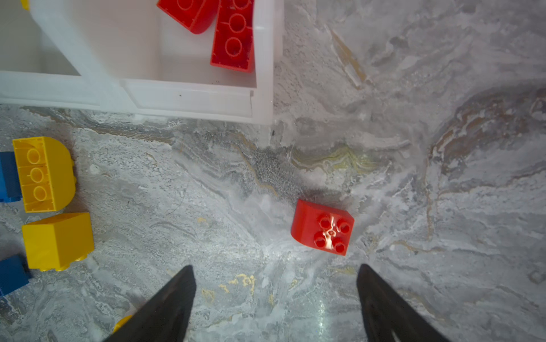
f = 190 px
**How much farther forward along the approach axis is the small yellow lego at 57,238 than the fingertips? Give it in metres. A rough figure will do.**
Approximately 0.06 metres.

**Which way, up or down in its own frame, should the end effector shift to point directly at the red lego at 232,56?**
Up.

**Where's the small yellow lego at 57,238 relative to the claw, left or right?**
Left.

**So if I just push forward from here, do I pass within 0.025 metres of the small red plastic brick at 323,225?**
Nope.

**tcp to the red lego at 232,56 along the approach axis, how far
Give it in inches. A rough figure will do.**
Approximately 4 inches.

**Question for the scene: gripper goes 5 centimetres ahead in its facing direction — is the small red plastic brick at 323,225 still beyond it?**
Yep.

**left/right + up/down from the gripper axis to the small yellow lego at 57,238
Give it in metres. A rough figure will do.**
0.19 metres to the left / 0.04 metres down.

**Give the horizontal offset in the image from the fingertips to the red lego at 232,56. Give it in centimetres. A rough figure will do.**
3 centimetres to the left.

